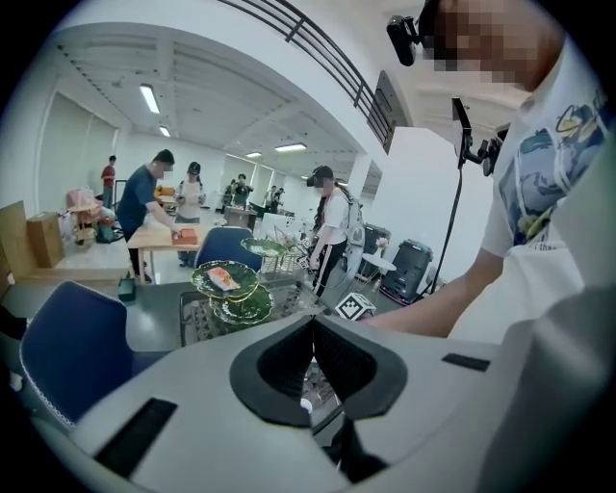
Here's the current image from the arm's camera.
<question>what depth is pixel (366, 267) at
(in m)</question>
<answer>2.776</answer>
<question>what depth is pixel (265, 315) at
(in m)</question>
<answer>0.487</answer>
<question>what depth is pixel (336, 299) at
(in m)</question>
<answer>1.954</answer>
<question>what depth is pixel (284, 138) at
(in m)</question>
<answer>3.315</answer>
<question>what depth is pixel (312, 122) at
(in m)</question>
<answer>2.301</answer>
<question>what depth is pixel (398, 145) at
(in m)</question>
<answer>2.772</answer>
